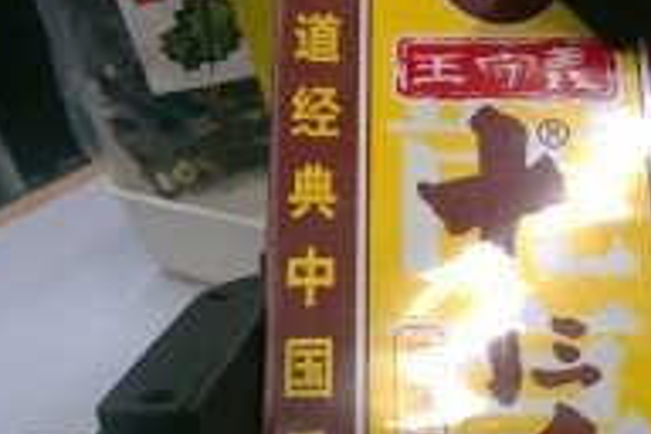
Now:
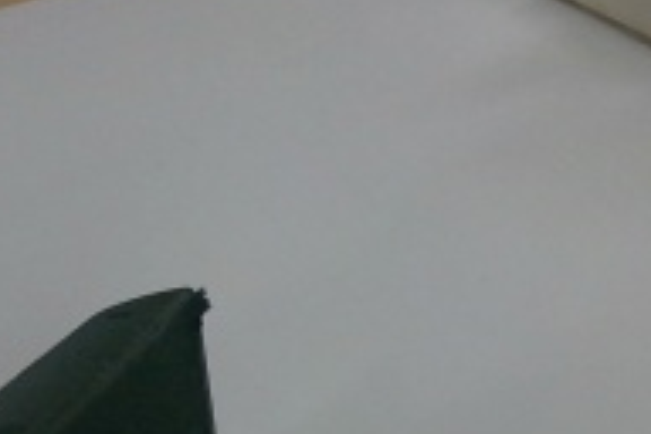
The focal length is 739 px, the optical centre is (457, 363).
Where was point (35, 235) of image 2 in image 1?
out of view
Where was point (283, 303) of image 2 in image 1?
out of view
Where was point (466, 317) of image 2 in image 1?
out of view
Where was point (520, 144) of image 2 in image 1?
out of view
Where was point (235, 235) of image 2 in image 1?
out of view
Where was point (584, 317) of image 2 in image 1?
out of view
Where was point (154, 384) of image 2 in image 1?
on the gripper
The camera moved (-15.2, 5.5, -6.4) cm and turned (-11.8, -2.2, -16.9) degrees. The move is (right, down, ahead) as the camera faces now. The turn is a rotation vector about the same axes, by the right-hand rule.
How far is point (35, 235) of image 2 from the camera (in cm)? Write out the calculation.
In image 1: out of view, so can't triangulate
Depth ≈ 26.0 cm
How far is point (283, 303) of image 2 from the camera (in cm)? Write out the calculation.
In image 1: out of view, so can't triangulate
Depth ≈ 25.0 cm
